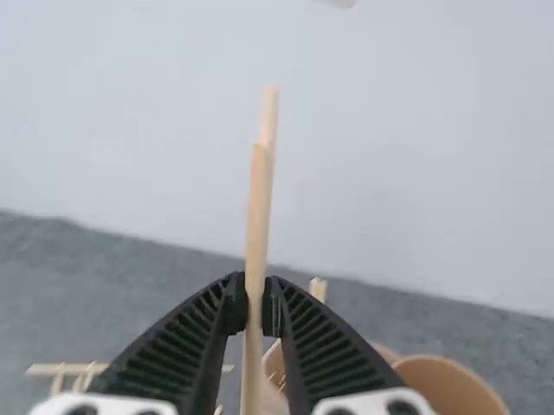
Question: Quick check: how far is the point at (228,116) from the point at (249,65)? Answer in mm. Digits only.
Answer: 64

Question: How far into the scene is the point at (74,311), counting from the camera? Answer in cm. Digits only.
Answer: 43.4

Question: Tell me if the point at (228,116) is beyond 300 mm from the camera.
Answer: yes

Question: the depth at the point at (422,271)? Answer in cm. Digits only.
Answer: 54.5

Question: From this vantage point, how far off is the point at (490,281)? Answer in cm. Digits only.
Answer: 54.0

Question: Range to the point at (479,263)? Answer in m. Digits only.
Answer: 0.525

